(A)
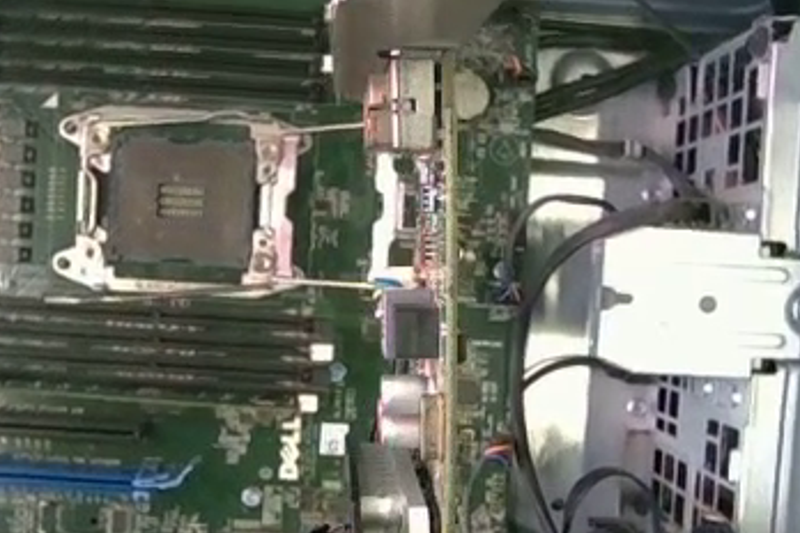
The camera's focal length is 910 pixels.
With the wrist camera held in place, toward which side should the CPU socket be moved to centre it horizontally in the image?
right
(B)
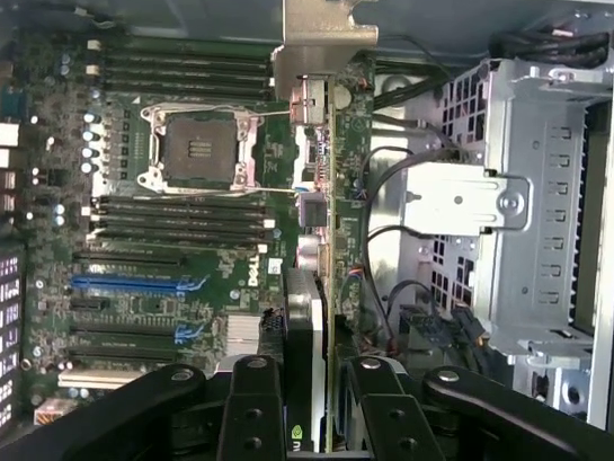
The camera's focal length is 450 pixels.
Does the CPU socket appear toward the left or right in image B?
left
